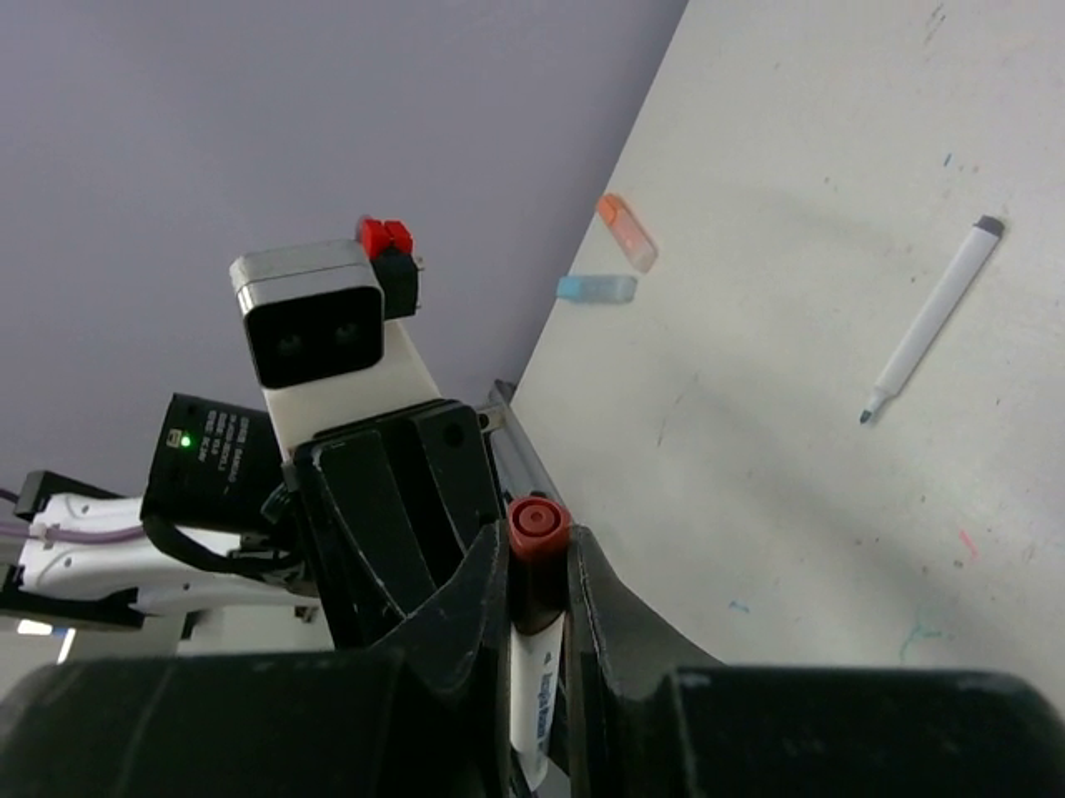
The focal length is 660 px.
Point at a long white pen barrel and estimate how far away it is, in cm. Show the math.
Position in the image: (985, 233)
Opposite edges: (863, 420), (995, 220)
Span in pixels = sqrt((995 - 863)^2 + (420 - 220)^2) = 240 px
Physical span ≈ 11.0 cm
Distance from the camera = focal length * physical span / span in pixels = 660 * 11.0 / 240 = 30.2 cm
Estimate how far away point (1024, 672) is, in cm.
25.6
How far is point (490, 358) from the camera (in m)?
0.758
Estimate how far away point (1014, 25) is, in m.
0.318
